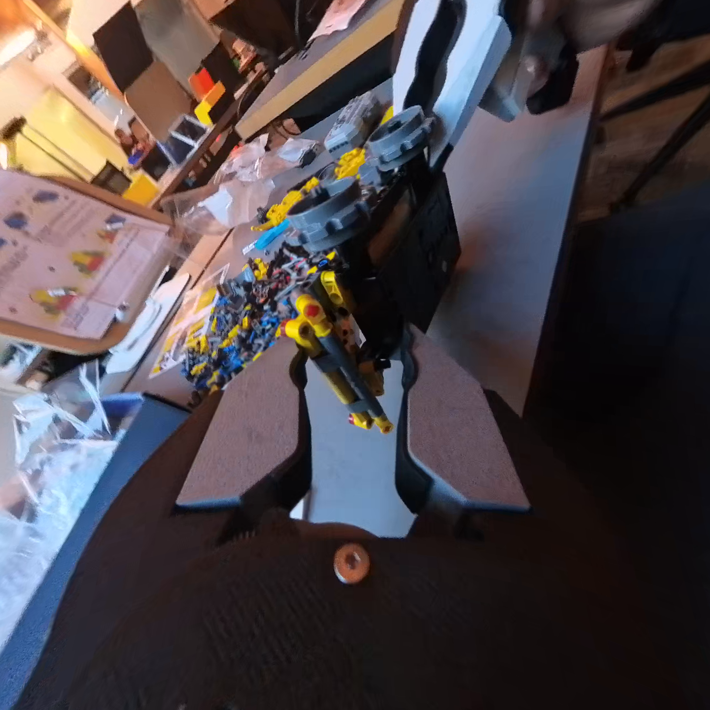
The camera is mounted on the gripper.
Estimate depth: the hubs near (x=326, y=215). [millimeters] 104
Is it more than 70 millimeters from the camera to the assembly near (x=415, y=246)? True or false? true
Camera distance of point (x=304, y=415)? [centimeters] 8.4
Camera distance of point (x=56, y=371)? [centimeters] 148.2
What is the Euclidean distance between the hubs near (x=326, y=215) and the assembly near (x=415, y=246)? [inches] 2.5
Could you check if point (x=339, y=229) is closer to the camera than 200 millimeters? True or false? true
